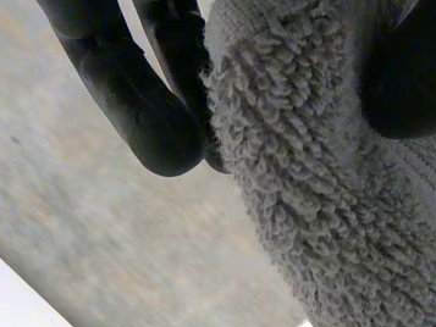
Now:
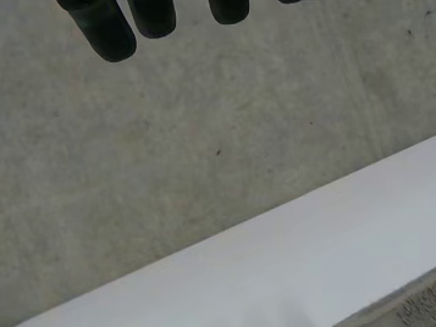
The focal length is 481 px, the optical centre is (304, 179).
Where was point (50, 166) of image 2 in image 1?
[193, 277]
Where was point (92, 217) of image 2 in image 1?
[238, 307]
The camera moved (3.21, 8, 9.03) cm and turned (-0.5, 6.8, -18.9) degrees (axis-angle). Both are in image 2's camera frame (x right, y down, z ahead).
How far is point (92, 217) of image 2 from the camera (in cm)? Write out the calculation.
In image 1: (238, 307)
Lens distortion: small
Without the rotation = (238, 307) rotated by (0.5, -6.8, 18.9) degrees = (141, 268)
Parallax in y = 268 - 217 = 51 px
Pixels from centre = 268 - 179 = 89 px
Depth = (focal length × move down - pixels from centre × move ahead) / parallax = (481 × 8 - 89 × 9.03) / 51 = (3848 - 803.67) / 51 = 3044.33 / 51 = 59.7 cm
